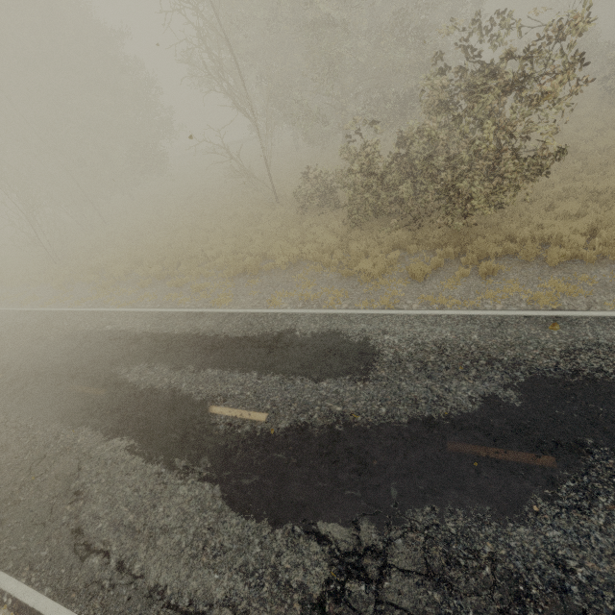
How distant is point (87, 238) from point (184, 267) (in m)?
13.1

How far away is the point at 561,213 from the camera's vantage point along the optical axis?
10055 mm

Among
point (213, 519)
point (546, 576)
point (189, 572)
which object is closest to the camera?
point (546, 576)

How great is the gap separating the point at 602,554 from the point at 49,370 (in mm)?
13359

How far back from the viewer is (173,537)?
5.16 m

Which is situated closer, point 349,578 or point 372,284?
point 349,578

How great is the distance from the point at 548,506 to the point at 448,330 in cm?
376

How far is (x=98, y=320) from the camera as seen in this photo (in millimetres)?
11828

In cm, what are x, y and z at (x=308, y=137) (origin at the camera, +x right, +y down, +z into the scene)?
(11, -1272, 2306)

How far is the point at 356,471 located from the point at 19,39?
28.3 metres

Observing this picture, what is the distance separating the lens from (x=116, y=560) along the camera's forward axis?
511 centimetres

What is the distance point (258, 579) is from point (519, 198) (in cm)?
1362

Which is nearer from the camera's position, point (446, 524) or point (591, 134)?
point (446, 524)

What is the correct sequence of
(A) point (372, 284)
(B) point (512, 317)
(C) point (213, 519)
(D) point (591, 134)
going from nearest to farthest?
1. (C) point (213, 519)
2. (B) point (512, 317)
3. (A) point (372, 284)
4. (D) point (591, 134)

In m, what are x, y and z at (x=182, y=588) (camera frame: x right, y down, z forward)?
(-1.88, 4.21, 4.60)

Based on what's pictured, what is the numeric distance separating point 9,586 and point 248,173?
15.1m

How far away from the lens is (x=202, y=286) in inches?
480

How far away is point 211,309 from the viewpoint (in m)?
10.6

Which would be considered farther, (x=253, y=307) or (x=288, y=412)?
(x=253, y=307)

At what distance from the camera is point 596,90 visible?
19.6 meters

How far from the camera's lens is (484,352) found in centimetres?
654

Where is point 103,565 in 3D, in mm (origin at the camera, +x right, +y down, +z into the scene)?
(-3393, 4287, 5109)

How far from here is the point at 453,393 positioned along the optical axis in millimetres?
5930
